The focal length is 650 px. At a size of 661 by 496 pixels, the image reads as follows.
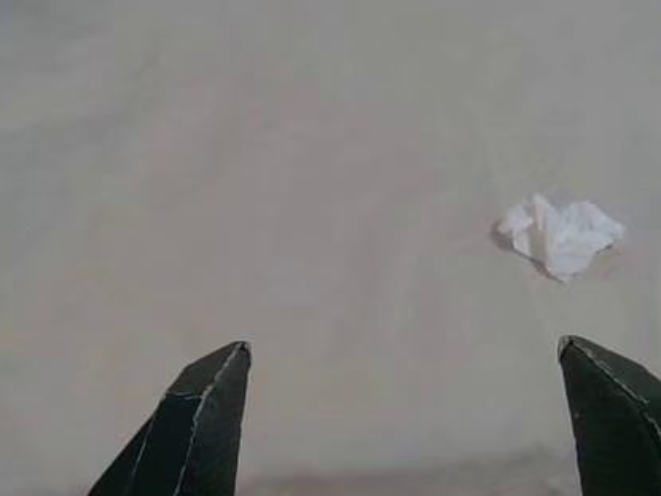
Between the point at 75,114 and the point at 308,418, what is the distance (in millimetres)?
295

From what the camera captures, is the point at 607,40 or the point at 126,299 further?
the point at 607,40

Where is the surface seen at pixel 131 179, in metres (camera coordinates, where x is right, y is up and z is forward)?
(-0.130, 0.045, 0.427)

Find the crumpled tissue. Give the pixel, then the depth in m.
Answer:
(558, 233), 0.378 m

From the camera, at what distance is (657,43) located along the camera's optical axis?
53.9 cm

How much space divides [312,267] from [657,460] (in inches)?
12.03

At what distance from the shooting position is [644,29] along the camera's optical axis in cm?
55.3

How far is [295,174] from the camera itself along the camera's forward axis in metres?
0.430

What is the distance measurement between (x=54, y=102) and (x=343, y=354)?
302 millimetres

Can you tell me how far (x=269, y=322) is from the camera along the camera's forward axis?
351 millimetres

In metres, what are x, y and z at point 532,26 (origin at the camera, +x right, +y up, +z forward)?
(0.171, 0.187, 0.557)

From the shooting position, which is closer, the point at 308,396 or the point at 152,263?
the point at 308,396

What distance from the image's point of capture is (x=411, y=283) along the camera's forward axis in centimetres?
36.8

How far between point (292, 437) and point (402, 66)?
31.9cm

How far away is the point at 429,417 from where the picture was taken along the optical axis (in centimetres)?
31.6

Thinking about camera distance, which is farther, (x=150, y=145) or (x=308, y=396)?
(x=150, y=145)

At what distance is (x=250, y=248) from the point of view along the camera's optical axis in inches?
15.25

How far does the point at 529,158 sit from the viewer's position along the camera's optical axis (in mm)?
439
